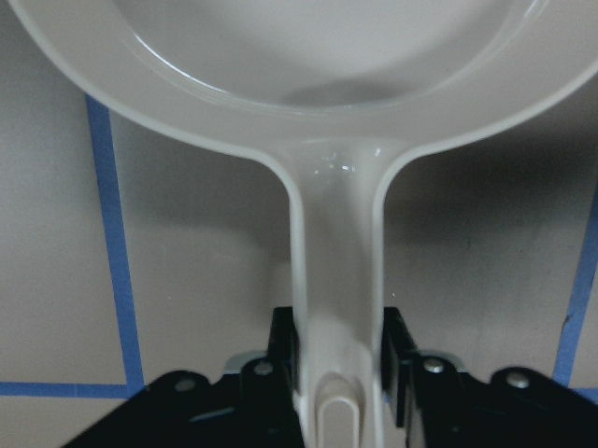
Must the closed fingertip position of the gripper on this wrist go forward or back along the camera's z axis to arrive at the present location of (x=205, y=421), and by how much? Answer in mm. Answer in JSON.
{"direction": "back", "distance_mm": 60}

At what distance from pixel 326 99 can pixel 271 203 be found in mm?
55

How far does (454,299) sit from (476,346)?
32 millimetres

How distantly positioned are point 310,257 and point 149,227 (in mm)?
97

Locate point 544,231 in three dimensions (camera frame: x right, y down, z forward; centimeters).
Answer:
(11.7, 0.4, 21.4)

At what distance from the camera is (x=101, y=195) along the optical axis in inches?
8.18

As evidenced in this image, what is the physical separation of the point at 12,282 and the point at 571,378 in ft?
0.994

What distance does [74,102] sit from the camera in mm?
195

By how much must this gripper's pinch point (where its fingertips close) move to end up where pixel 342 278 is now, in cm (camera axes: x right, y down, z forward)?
(0.2, -1.8, 0.0)

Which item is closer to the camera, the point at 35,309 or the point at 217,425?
the point at 217,425

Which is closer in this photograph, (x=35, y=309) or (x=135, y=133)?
(x=135, y=133)

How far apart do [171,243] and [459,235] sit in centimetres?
14.2

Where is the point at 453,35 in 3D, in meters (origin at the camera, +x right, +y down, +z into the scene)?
(0.060, -0.077, 0.179)

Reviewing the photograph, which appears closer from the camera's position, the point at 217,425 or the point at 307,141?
the point at 217,425

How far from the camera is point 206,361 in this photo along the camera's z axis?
237 millimetres

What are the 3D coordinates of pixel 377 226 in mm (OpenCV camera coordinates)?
(24, 1, 147)

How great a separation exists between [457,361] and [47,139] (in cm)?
19.5

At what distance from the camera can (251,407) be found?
0.280 ft

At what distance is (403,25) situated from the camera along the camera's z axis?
17.8 cm

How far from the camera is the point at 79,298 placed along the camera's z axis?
0.225 m

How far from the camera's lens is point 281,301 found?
0.740 ft

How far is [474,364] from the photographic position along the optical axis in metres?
0.238

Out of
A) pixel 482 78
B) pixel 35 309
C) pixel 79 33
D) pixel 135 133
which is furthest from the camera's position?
pixel 35 309

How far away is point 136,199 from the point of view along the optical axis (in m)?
0.208

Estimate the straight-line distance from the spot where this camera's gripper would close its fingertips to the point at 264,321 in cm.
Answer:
7.9

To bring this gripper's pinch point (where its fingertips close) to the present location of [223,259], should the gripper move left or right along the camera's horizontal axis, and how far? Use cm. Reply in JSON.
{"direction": "left", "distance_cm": 5.3}

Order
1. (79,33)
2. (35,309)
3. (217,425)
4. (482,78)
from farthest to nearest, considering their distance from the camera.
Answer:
(35,309), (482,78), (79,33), (217,425)
